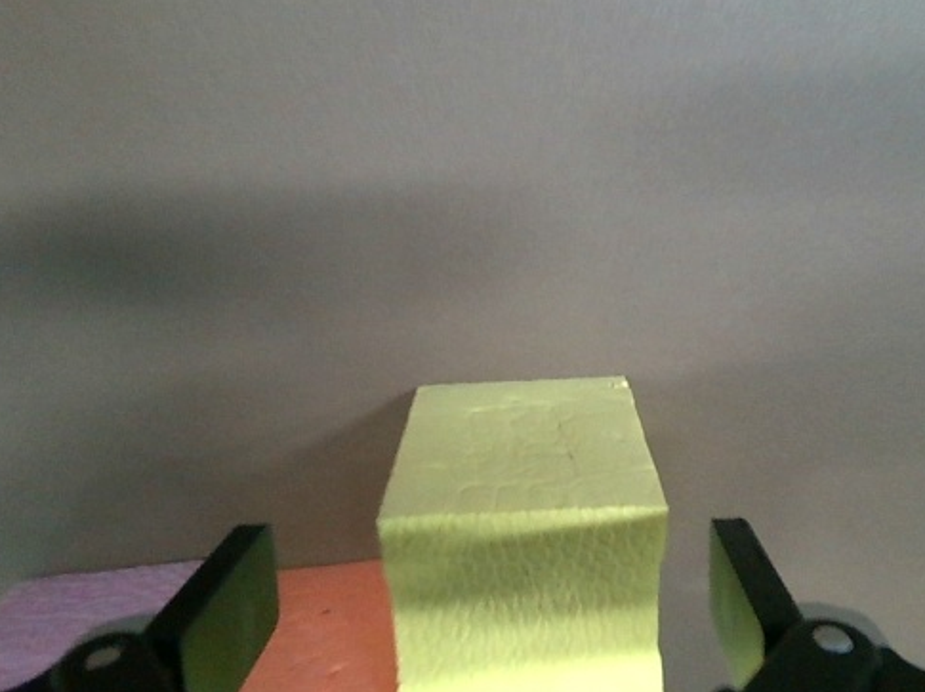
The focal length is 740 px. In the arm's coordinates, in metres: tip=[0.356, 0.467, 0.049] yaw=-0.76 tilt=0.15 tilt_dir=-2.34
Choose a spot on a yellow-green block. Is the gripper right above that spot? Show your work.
Yellow-green block: at (523, 544)
Where the gripper would land: (495, 530)
Offset right in the picture ≈ 0.006 m
Offset up in the picture ≈ 0.010 m
Picture right, in the arm's axes = (cos(yaw), sin(yaw)) = (cos(-0.76), sin(-0.76)) = (0.725, -0.689)
Picture up, in the arm's axes = (-sin(yaw), cos(yaw)) = (0.689, 0.725)
Move = offset right · picture right + offset up · picture up = 0.006 · (0.725, -0.689) + 0.010 · (0.689, 0.725) = (0.011, 0.003) m
New position = tip + move = (0.356, 0.467) + (0.011, 0.003) = (0.367, 0.470) m
Distance to move = √(0.011² + 0.003²) = 0.011 m
Lined up (within 0.02 m)? 0.011 < 0.02, so yes
